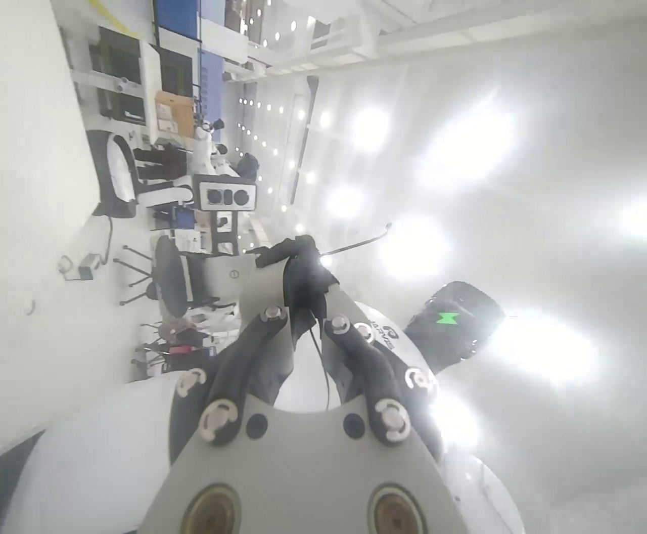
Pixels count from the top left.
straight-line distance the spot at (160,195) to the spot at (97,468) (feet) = 9
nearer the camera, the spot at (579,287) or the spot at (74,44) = spot at (74,44)
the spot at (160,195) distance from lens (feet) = 8
